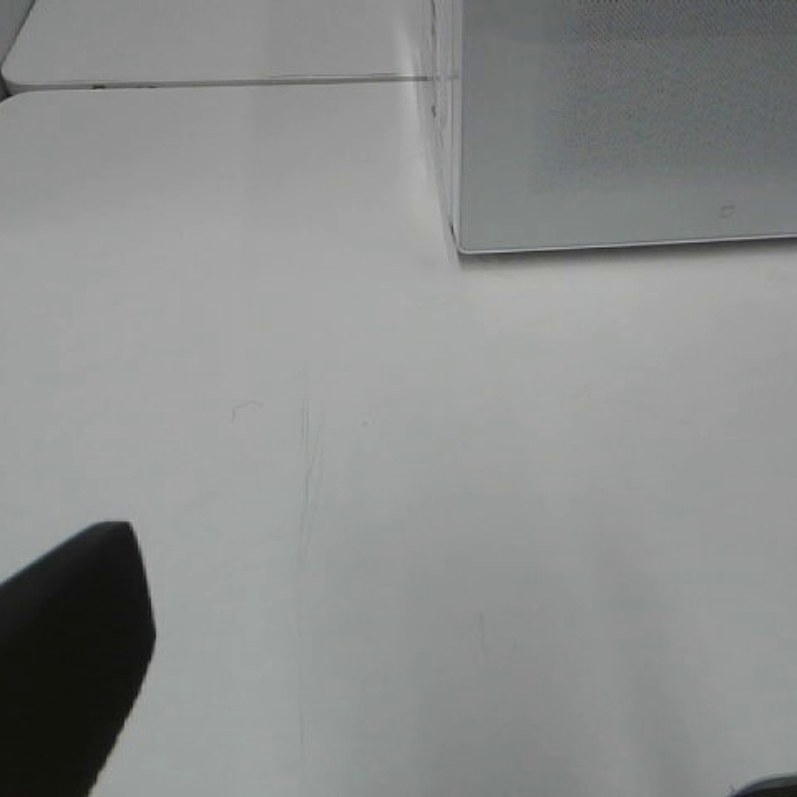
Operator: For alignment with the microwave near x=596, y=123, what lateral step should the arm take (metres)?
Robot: right 0.072 m
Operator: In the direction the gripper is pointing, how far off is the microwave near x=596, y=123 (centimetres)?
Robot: 39.1 cm
